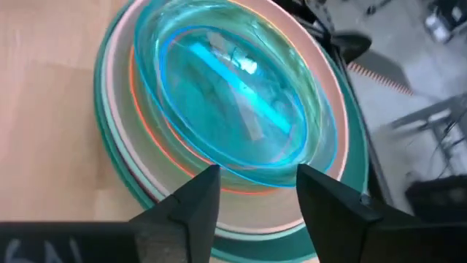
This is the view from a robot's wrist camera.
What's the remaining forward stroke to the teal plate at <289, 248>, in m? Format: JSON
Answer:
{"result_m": 0.024}
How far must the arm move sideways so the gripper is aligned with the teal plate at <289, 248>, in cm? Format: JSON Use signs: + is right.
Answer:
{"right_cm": 2.6}
